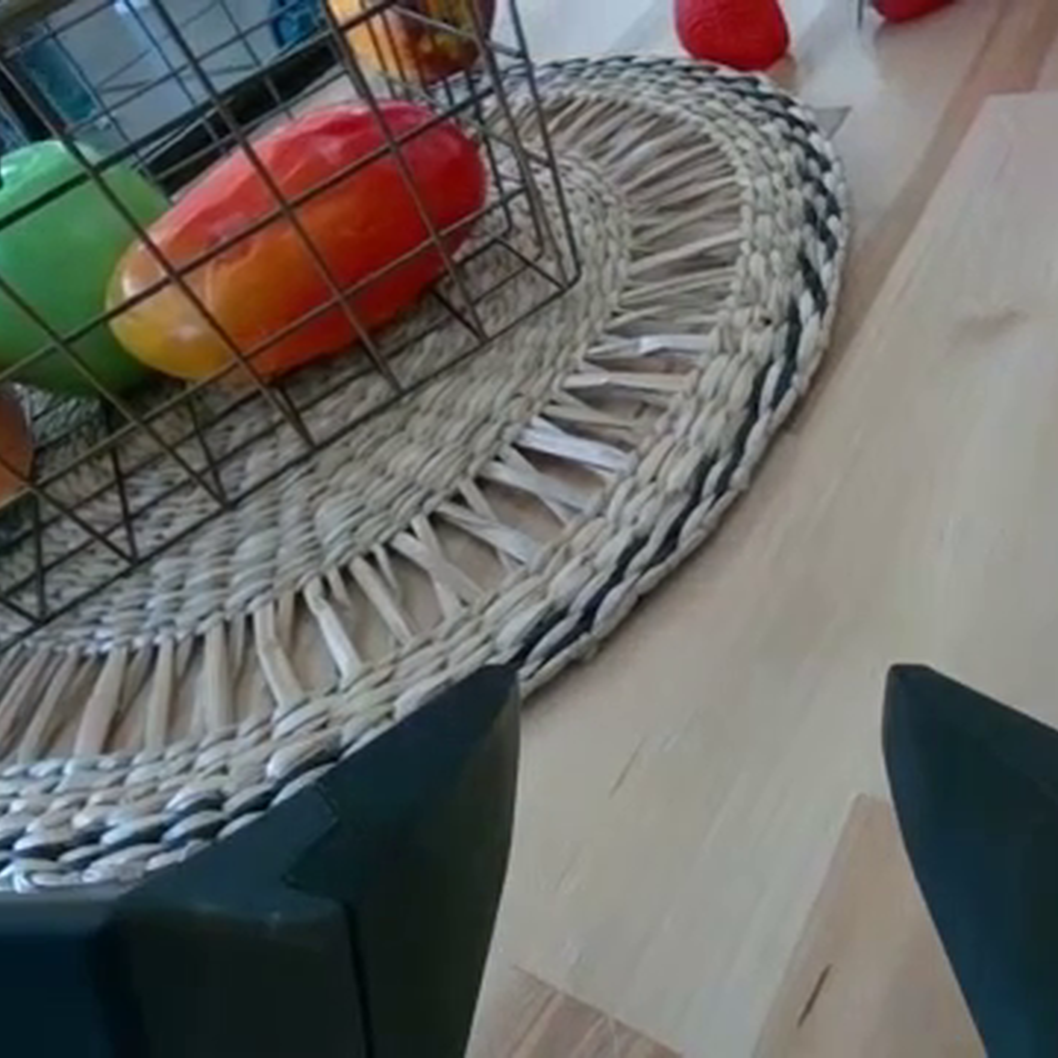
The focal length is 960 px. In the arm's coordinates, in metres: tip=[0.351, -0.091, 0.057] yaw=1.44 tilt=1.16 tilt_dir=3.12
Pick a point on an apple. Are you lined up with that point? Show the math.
Apple: at (57, 251)
Going straight down, the gripper lands at: (765, 902)
Error right in the picture ≈ -0.180 m
Error up in the picture ≈ 0.192 m
Picture right, in the arm's axes = (cos(yaw), sin(yaw)) = (cos(1.44), sin(1.44)) = (0.130, 0.991)
Picture up, in the arm's axes = (-sin(yaw), cos(yaw)) = (-0.991, 0.130)
Move = error right × picture right + error up × picture up = -0.180 × (0.130, 0.991) + 0.192 × (-0.991, 0.130) = (-0.214, -0.153) m
Goal = tip + move = (0.351, -0.091) + (-0.214, -0.153) = (0.137, -0.244) m
Distance to move = √((-0.214)² + (-0.153)²) = 0.263 m
Lined up (within 0.02 m)? 0.263 ≥ 0.02, so no
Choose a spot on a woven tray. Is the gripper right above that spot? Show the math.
Woven tray: at (468, 539)
Going straight down, the gripper lands at: (765, 902)
Error right in the picture ≈ -0.059 m
Error up in the picture ≈ 0.094 m
Picture right, in the arm's axes = (cos(yaw), sin(yaw)) = (cos(1.44), sin(1.44)) = (0.130, 0.991)
Picture up, in the arm's axes = (-sin(yaw), cos(yaw)) = (-0.991, 0.130)
Move = error right × picture right + error up × picture up = -0.059 × (0.130, 0.991) + 0.094 × (-0.991, 0.130) = (-0.101, -0.046) m
Goal = tip + move = (0.351, -0.091) + (-0.101, -0.046) = (0.250, -0.137) m
Distance to move = √((-0.101)² + (-0.046)²) = 0.111 m
Lined up (within 0.02 m)? 0.111 ≥ 0.02, so no
